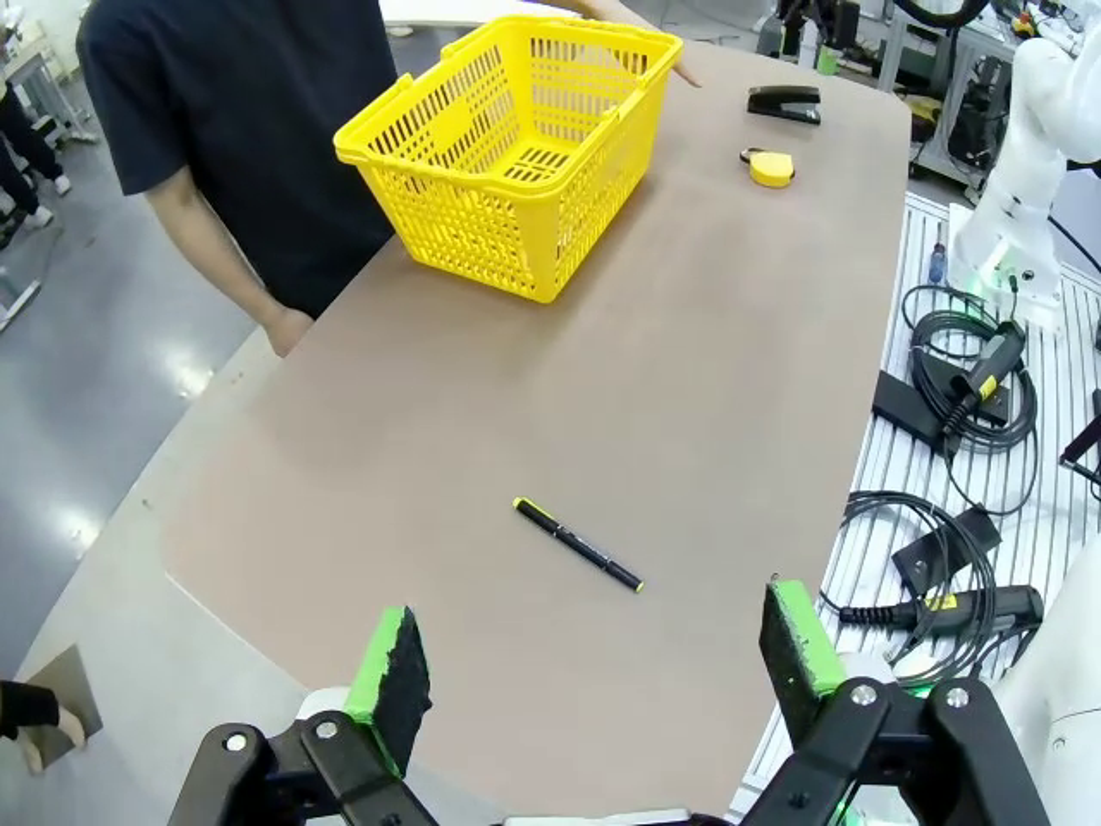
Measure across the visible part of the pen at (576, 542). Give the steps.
Actual size ≈ 13.3 cm
Edge pixels: (515, 499), (641, 589)
Size in pixels = √((641 − 515)² + (589 − 499)²) = 155 px
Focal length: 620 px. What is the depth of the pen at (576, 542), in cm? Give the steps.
Distance from the camera = focal length × actual size ÷ size in pixels = 620 × 13.3 ÷ 155 = 53.2 cm
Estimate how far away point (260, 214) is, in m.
0.764
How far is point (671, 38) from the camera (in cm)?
62.0
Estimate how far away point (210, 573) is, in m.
0.531
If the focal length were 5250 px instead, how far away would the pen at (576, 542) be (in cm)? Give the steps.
Distance from the camera = focal length × actual size ÷ size in pixels = 5250 × 13.3 ÷ 155 = 450.5 cm
